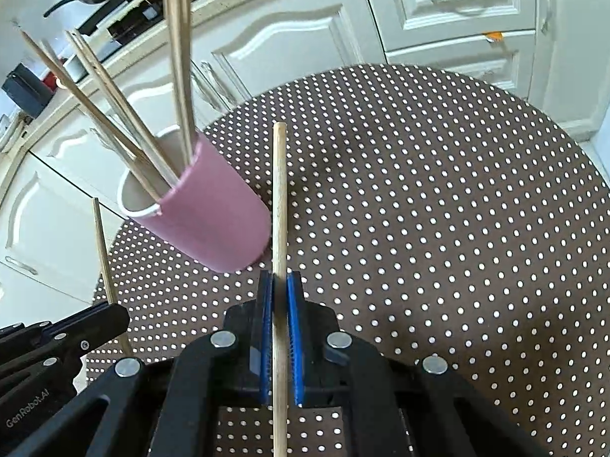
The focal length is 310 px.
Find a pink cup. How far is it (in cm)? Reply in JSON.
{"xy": [213, 217], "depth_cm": 20.5}
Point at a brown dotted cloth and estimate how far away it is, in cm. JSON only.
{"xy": [453, 226], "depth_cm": 19.5}
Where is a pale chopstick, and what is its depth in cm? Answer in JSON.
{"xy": [279, 130], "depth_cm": 13.8}
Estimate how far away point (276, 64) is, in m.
0.620
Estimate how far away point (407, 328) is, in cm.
17.6
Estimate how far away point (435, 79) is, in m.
0.267
